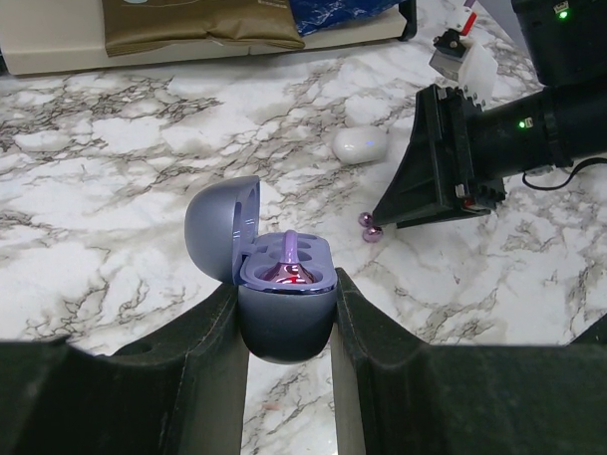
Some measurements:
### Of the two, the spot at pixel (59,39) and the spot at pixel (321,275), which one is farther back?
The spot at pixel (59,39) is the more distant one.

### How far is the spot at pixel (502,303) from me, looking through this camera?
I'd estimate 39.2 cm.

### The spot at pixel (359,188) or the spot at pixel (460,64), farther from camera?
The spot at pixel (359,188) sits farther back.

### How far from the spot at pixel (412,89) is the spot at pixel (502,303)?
My estimate is 29.5 cm.

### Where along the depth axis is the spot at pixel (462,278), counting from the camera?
Approximately 39.2 cm.

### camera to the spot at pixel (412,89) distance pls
The camera is 51.6 cm from the spot at pixel (412,89).

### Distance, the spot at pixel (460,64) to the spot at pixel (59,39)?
I'd say 35.7 cm.

